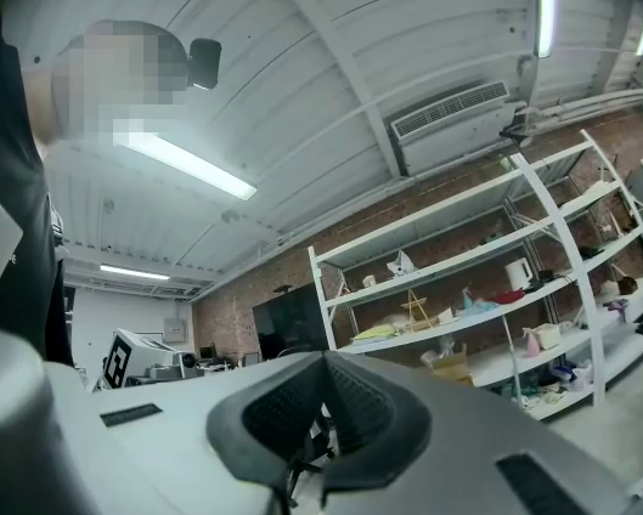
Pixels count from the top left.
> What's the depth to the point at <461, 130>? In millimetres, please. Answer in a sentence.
From the lens, the point at <461, 130> is about 1161 millimetres away.
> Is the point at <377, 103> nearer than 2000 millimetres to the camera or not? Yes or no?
Yes
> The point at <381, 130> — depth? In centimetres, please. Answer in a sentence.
In this image, the depth of the point at <381, 130> is roughly 132.2 centimetres.
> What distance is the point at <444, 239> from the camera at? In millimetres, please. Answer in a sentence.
From where the picture was taken, the point at <444, 239> is about 1523 millimetres away.
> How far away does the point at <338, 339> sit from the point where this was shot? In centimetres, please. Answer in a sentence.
Seen from the camera, the point at <338, 339> lies at a depth of 186.0 centimetres.
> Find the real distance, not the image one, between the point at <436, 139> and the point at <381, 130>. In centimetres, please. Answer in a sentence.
The distance of the point at <436, 139> from the point at <381, 130> is about 49.1 centimetres.
